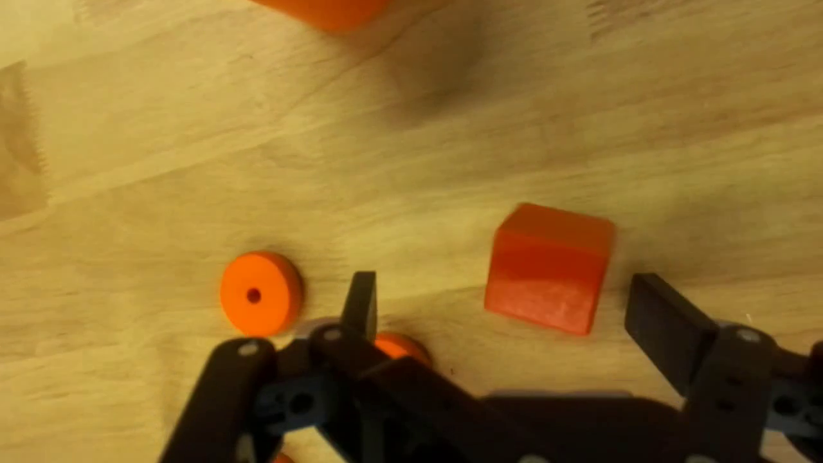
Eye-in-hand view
Judging by eye, the orange block at 553,242 is 14.0 cm from the camera.
The orange block at 553,242 has a width of 3.2 cm.
